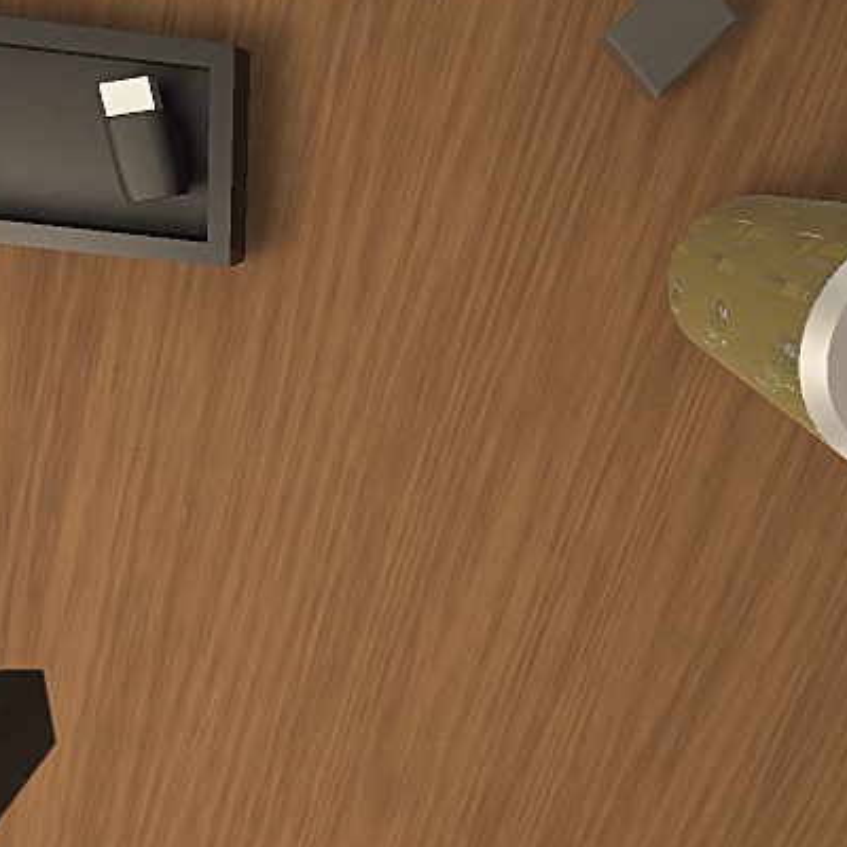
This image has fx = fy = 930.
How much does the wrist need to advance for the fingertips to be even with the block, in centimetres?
18.9 centimetres.

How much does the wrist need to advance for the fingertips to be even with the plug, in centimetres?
18.6 centimetres.

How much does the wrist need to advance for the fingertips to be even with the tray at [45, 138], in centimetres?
20.4 centimetres.

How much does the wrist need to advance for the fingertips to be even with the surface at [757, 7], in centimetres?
20.8 centimetres.

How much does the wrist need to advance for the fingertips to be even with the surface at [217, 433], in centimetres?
20.9 centimetres.

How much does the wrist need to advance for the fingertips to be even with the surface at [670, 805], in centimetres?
21.3 centimetres.

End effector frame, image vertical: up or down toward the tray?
Up.

